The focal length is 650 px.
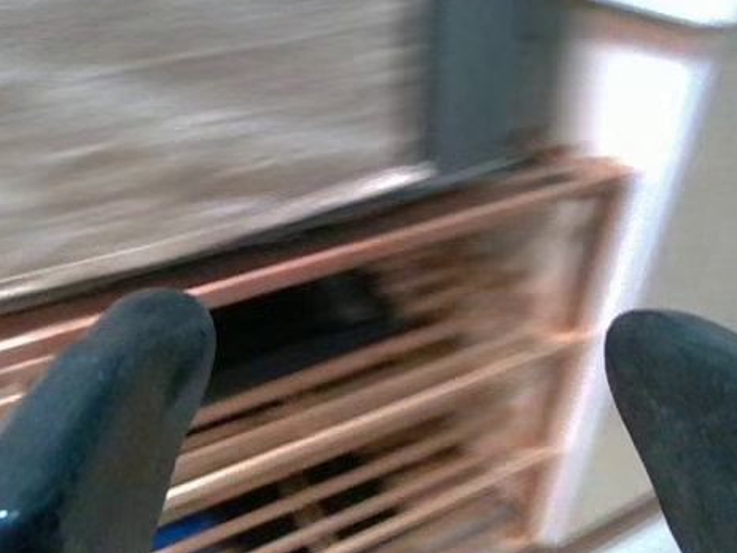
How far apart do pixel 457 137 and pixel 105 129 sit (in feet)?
0.767

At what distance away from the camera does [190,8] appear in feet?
1.017

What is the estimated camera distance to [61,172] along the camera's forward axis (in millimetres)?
322

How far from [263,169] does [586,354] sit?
441 millimetres

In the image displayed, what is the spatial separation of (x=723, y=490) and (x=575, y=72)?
521 millimetres

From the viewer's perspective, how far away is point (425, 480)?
2.512 ft

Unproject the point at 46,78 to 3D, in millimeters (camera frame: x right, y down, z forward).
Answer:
(-150, -92, 298)

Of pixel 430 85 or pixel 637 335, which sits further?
pixel 430 85

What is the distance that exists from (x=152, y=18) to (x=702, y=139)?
42.7 centimetres

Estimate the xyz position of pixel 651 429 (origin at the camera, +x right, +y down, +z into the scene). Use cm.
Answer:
(3.9, 2.1, 9.1)

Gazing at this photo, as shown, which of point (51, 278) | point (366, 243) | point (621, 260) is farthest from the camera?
point (621, 260)

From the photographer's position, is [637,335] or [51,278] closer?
[637,335]

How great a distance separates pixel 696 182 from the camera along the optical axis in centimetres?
55.3

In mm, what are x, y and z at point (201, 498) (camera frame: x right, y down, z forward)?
(-137, 181, 532)

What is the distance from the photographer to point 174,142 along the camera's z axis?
1.116 ft

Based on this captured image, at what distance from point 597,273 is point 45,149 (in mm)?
478

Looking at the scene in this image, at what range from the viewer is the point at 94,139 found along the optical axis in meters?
0.321

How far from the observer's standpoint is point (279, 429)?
0.568 metres

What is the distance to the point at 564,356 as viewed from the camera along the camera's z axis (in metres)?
0.696

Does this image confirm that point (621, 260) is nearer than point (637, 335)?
No

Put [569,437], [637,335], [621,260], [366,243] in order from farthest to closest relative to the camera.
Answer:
[569,437] > [621,260] > [366,243] > [637,335]

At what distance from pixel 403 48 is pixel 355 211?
0.112 metres

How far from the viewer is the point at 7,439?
6.2 centimetres
